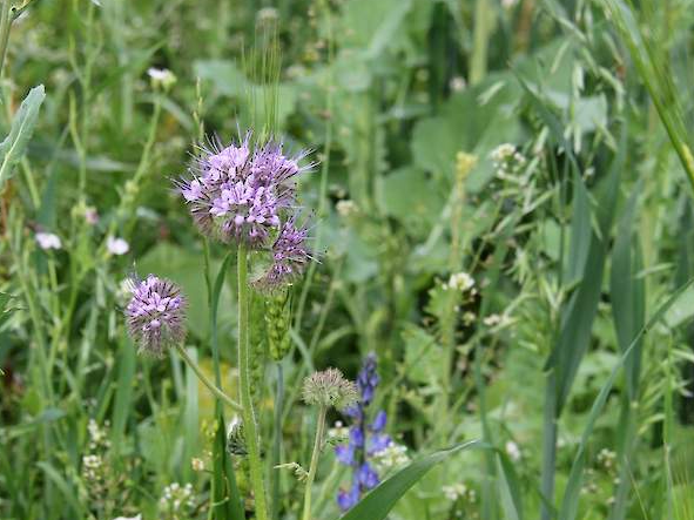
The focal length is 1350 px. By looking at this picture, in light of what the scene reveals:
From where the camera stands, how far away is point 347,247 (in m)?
2.62

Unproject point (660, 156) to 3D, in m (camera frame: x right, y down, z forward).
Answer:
(0.56, -0.18, 2.44)

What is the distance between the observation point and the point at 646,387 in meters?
2.07

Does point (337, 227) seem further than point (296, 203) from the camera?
Yes

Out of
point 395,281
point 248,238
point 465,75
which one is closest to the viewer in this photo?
point 248,238

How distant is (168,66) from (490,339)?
1.28 meters

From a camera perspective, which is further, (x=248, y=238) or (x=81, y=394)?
(x=81, y=394)

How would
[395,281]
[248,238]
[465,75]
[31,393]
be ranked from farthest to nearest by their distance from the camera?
[465,75]
[395,281]
[31,393]
[248,238]

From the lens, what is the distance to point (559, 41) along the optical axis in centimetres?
298

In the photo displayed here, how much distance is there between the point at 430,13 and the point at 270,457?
5.26 ft

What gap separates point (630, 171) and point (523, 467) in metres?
0.95

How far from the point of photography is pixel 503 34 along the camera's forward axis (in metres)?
3.14

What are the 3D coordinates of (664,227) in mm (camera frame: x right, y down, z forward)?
(623, -65, 2698)

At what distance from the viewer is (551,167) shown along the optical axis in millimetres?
2409

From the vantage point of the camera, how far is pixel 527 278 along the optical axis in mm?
2076

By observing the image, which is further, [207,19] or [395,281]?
[207,19]

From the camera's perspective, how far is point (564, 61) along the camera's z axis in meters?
3.04

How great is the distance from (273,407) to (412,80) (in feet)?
5.42

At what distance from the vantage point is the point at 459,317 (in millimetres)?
2301

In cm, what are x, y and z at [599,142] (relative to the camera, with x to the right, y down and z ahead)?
(44, -20, 237)

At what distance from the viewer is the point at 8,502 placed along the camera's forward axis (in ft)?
6.62

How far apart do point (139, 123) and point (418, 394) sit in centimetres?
114

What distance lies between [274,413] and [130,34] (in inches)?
51.8
